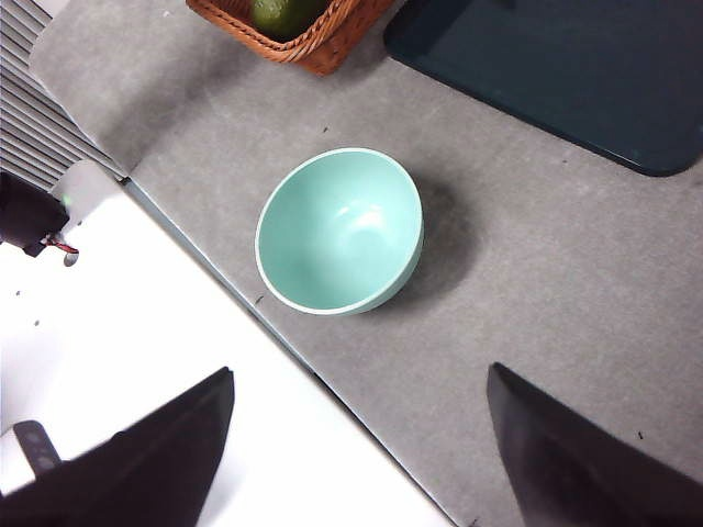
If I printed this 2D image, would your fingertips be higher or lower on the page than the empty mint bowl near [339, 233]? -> lower
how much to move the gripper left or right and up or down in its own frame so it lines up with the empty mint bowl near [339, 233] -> left: 0.016 m, then down: 0.046 m
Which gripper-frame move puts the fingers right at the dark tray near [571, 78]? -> right: 0.153 m, then up: 0.066 m, then forward: 0.279 m
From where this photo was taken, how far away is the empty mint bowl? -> 0.383 m
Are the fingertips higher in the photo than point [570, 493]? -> yes
